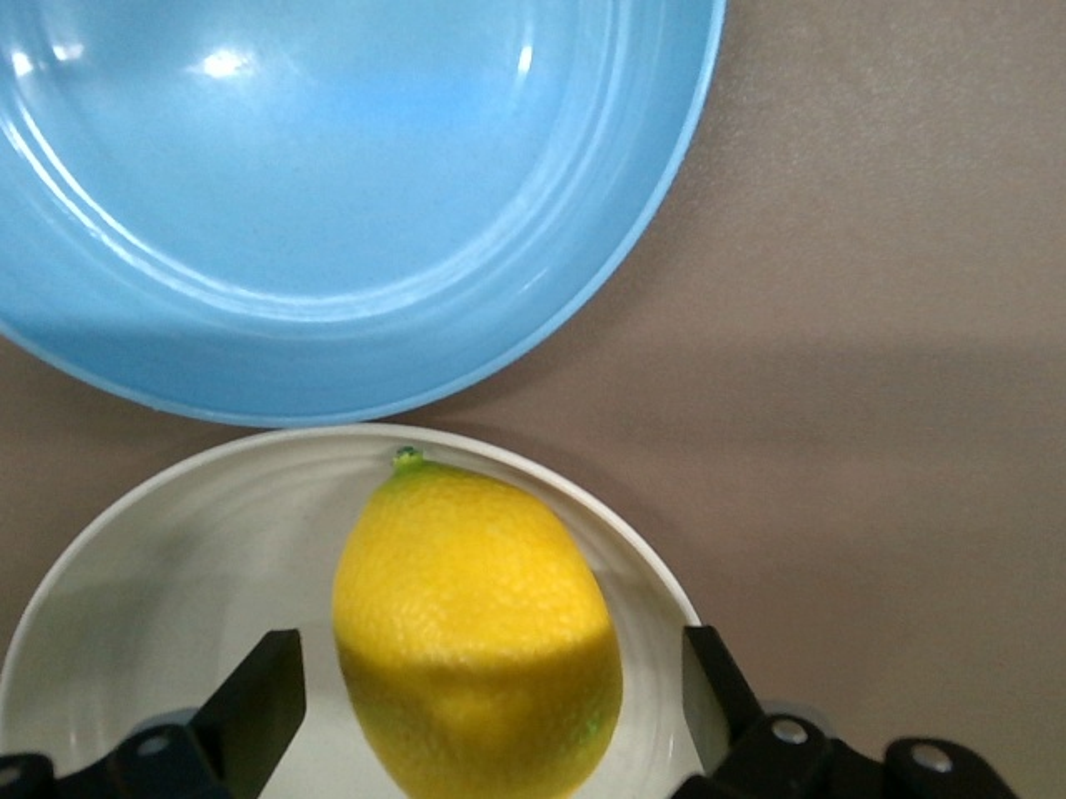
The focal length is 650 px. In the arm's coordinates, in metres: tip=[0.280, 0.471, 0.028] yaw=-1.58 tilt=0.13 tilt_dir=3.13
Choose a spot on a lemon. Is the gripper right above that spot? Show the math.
Lemon: at (473, 626)
Where the gripper would land: (494, 636)
Error right in the image ≈ -0.003 m
Error up in the image ≈ 0.019 m
Image right, in the arm's axes = (cos(yaw), sin(yaw)) = (cos(-1.58), sin(-1.58)) = (-0.009, -1.000)
Image up, in the arm's axes = (-sin(yaw), cos(yaw)) = (1.000, -0.009)
Move = error right * image right + error up * image up = -0.003 * (-0.009, -1.000) + 0.019 * (1.000, -0.009) = (0.019, 0.003) m
Target = tip + move = (0.280, 0.471) + (0.019, 0.003) = (0.299, 0.474) m
Distance to move = sqrt(0.019^2 + 0.003^2) = 0.019 m
Lined up (within 0.02 m)? 0.019 < 0.02, so yes
